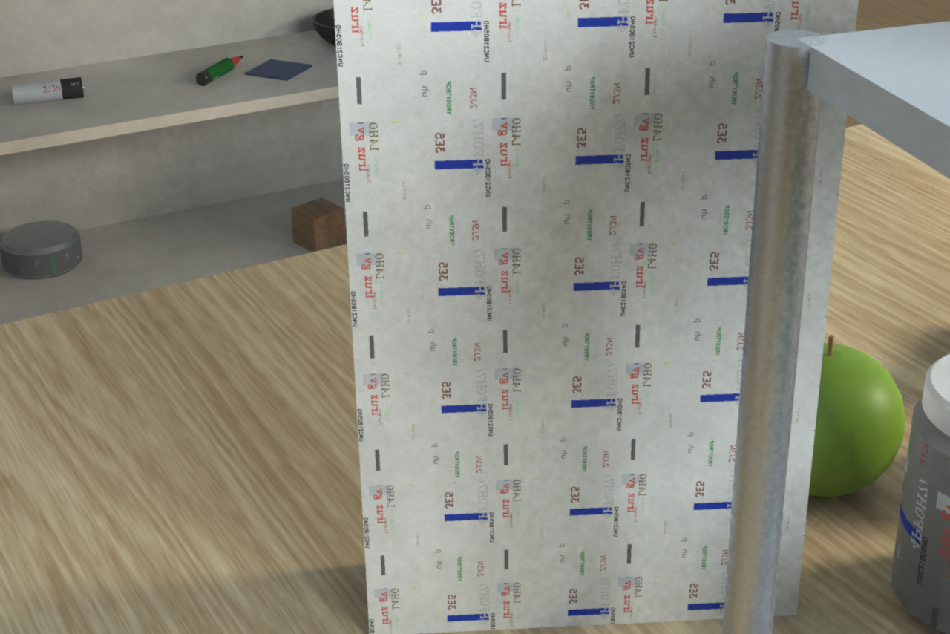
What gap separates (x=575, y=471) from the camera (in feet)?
2.10

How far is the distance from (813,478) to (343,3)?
340 mm

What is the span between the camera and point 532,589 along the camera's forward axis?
66.6 cm

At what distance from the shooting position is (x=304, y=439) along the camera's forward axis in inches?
32.31

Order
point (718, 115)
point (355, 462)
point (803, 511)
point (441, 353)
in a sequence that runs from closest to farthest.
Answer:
1. point (718, 115)
2. point (441, 353)
3. point (803, 511)
4. point (355, 462)

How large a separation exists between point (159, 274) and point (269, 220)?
17.3 cm

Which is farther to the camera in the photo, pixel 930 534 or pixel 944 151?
pixel 930 534

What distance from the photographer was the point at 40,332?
3.066 feet

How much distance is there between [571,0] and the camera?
0.55m

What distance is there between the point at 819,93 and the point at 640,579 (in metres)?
0.28

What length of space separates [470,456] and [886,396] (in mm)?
224

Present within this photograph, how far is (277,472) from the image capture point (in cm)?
79.2

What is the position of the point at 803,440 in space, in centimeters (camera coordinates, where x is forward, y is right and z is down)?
(63.9, 13.7, 5.1)

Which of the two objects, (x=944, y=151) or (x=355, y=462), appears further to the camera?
(x=355, y=462)

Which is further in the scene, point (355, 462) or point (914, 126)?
point (355, 462)

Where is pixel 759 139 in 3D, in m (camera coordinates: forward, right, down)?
(0.482, 0.089, -0.056)

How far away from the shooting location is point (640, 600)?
672 millimetres

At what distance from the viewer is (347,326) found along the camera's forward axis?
0.94 metres

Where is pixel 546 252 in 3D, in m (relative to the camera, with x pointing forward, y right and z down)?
(0.593, 0.028, -0.025)

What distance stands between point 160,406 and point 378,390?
0.898 ft

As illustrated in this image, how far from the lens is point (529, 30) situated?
553 millimetres

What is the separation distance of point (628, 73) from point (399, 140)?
0.09 metres

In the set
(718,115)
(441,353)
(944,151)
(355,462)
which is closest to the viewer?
(944,151)
